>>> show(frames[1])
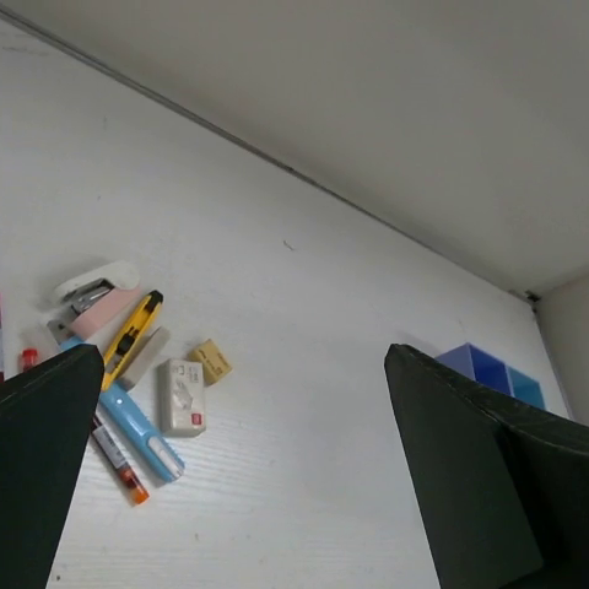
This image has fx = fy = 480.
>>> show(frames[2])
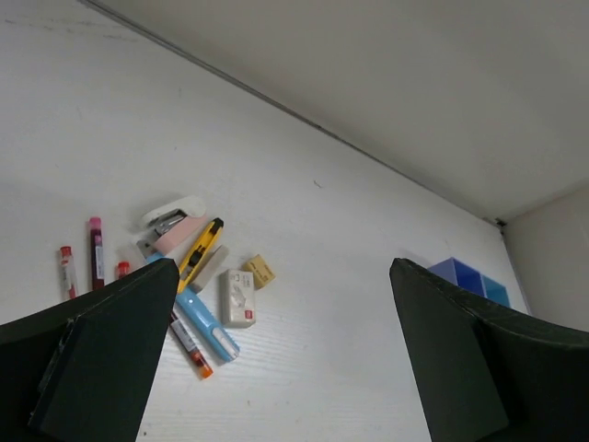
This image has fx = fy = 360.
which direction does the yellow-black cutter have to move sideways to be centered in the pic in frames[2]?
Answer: right
